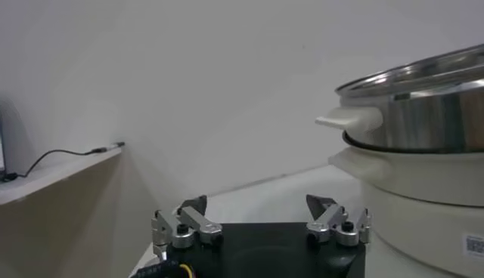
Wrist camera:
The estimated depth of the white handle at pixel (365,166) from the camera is 28.3 cm.
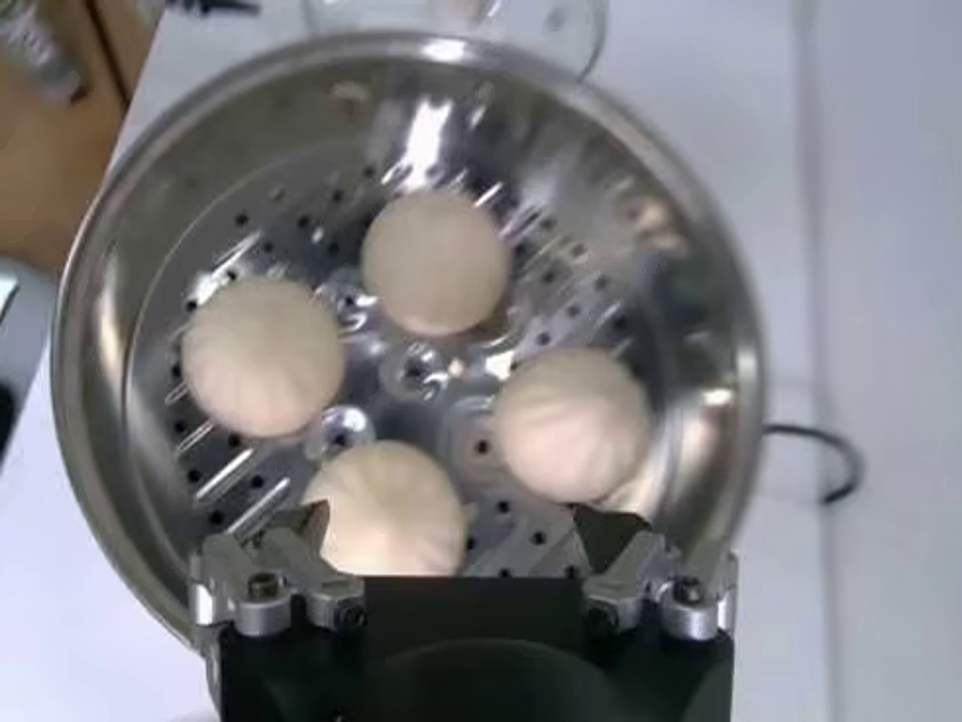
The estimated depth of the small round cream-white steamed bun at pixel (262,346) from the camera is 28.6 cm.
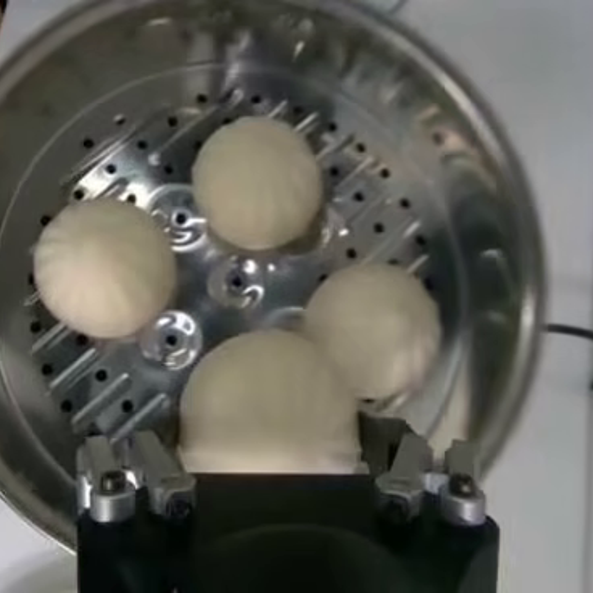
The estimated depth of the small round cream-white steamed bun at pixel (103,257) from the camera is 27.1 cm.
